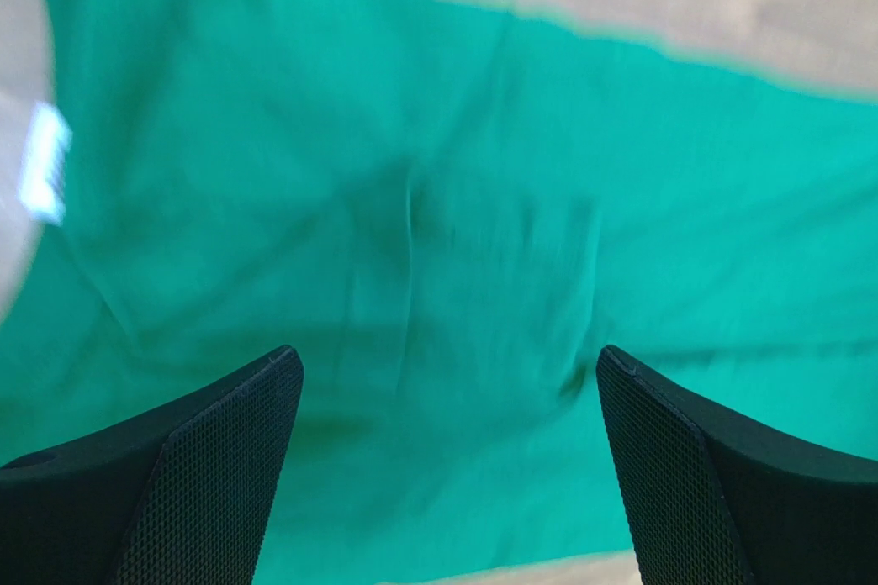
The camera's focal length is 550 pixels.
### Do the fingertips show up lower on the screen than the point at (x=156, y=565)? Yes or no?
no

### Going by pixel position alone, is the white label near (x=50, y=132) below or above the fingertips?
above

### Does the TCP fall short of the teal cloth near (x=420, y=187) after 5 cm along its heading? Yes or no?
yes

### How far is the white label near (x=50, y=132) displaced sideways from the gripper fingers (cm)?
left: 12.9 cm

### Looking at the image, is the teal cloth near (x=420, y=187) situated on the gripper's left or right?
left

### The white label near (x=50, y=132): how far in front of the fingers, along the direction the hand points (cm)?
6.9 cm

